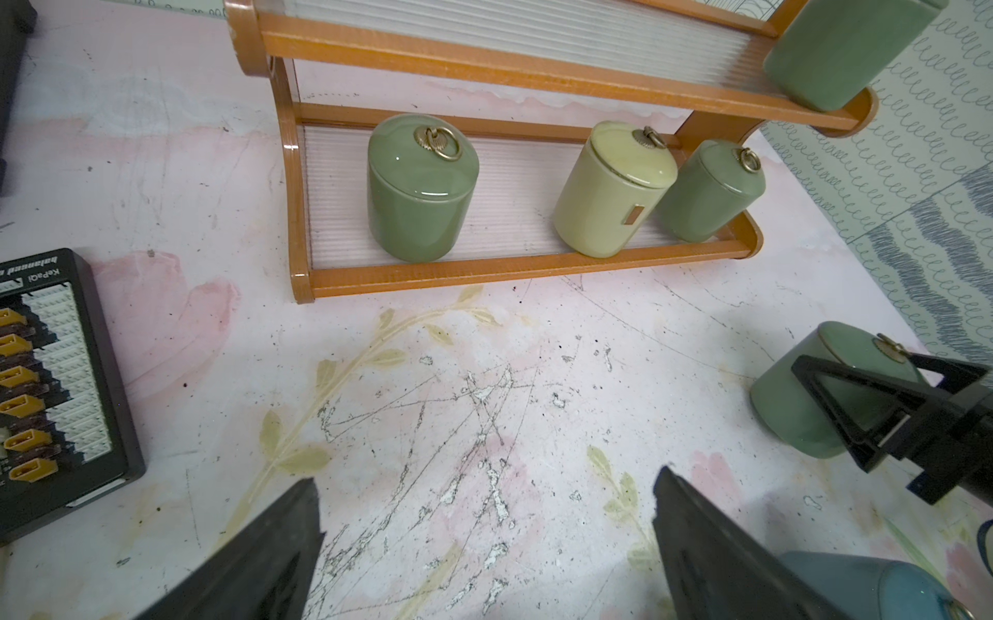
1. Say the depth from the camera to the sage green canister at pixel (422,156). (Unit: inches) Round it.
Roughly 9 in from the viewpoint.
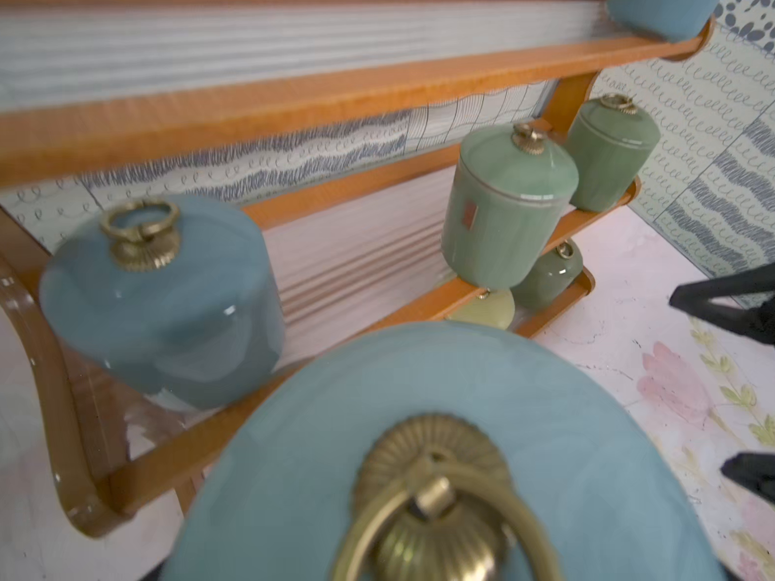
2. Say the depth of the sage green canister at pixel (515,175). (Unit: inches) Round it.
Roughly 8 in from the viewpoint.
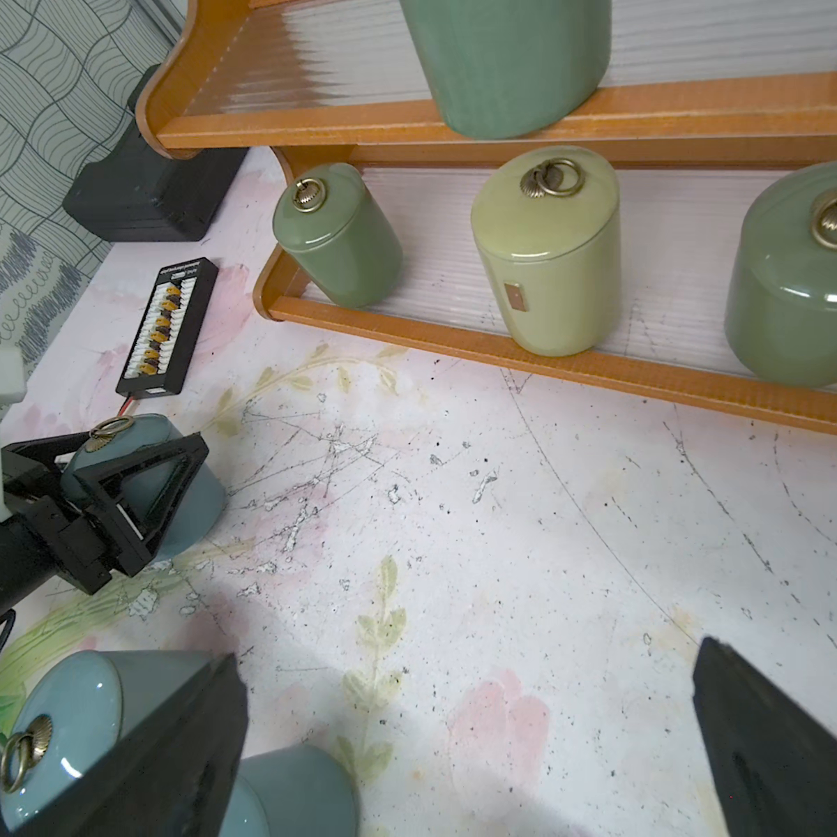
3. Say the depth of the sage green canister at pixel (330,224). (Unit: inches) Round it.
Roughly 13 in from the viewpoint.
